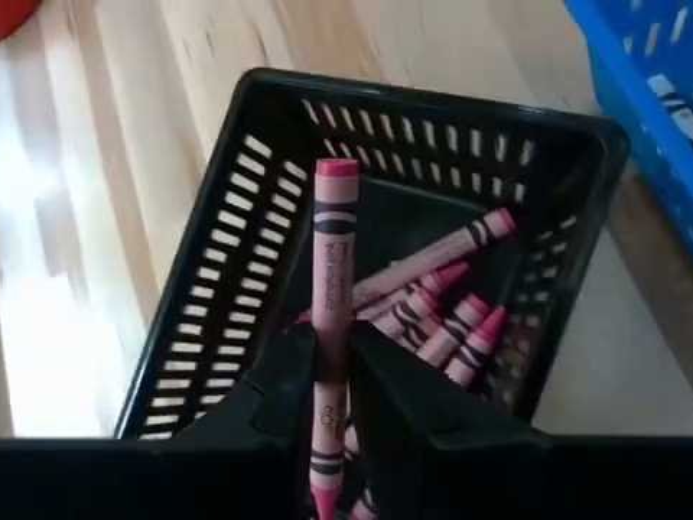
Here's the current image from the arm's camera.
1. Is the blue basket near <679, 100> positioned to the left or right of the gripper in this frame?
Right
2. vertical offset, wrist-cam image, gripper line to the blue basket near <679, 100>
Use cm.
Up 5 cm
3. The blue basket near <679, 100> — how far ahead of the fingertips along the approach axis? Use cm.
5 cm
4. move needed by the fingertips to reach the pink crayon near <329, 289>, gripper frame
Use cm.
Left 0 cm, up 2 cm, back 1 cm
